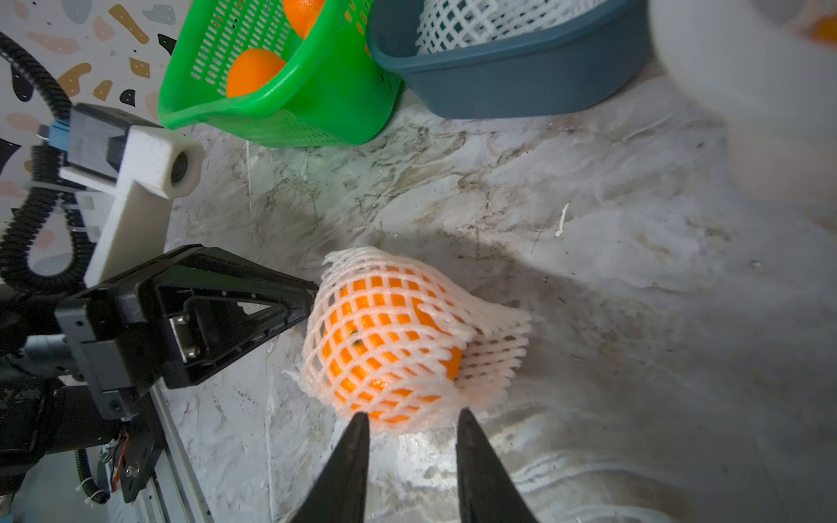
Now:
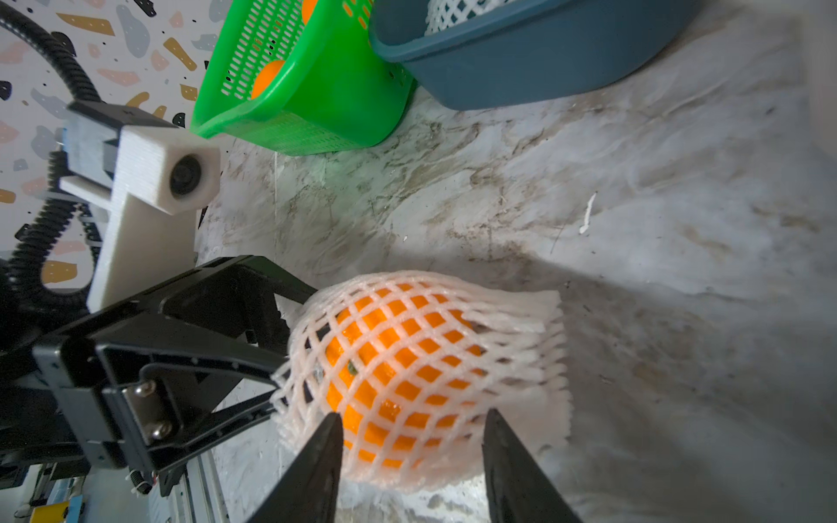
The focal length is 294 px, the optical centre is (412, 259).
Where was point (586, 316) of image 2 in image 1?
[561, 306]
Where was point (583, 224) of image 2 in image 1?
[558, 228]
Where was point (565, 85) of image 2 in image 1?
[545, 107]
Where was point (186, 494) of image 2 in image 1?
[156, 497]
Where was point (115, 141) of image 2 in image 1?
[122, 138]
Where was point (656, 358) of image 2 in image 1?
[615, 338]
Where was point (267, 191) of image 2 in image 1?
[239, 182]
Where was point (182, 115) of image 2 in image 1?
[131, 92]
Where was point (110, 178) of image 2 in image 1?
[114, 168]
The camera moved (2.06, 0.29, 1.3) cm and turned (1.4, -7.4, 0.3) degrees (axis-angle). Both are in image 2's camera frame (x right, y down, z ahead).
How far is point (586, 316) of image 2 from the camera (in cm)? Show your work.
Same point in image 1: (561, 306)
Lens distortion: small
Corrected for the turn = (561, 306) rotated by (-1.4, 7.4, -0.3) degrees = (613, 317)
Shift in x = 613 - 586 = 27 px
Pixels from centre = 613 - 412 = 201 px
Depth = (focal length * move right - pixels from centre * move ahead) / shift = (294 * 2.06 - 201 * 1.3) / 27 = (605.64 - 261.3) / 27 = 344.34 / 27 = 12.8 cm
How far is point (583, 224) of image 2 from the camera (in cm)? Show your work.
Same point in image 1: (558, 228)
Lens distortion: small
Corrected for the turn = (558, 228) rotated by (-1.4, 7.4, -0.3) degrees = (608, 232)
Shift in x = 608 - 583 = 25 px
Pixels from centre = 608 - 412 = 196 px
Depth = (focal length * move right - pixels from centre * move ahead) / shift = (294 * 2.06 - 196 * 1.3) / 25 = (605.64 - 254.8) / 25 = 350.84 / 25 = 14.0 cm
